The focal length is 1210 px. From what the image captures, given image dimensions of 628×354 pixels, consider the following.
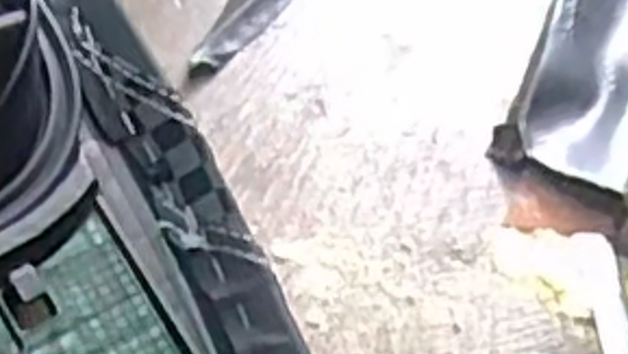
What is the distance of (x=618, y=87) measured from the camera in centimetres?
100.3

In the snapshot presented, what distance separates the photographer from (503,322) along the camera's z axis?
35.22 inches

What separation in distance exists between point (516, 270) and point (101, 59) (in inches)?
20.36

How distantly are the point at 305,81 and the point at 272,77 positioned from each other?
2.8 centimetres

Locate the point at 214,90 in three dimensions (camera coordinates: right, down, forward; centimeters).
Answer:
(-8.2, -7.1, 99.2)

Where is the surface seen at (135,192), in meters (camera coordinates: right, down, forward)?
(-0.068, 0.006, 0.458)

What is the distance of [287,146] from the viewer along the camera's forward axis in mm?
969

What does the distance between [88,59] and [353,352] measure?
43.8 centimetres

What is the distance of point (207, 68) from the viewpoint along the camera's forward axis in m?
1.003

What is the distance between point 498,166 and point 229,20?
261 mm

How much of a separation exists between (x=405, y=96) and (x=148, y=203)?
0.583m

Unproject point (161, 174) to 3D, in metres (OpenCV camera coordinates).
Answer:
(-0.058, -0.001, 0.461)

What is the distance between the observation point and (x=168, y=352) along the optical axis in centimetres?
43.3

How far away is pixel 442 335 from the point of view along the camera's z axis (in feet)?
2.895

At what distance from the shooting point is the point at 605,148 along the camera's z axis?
3.176 ft

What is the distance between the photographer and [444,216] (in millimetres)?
948

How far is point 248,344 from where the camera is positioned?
1.434 ft
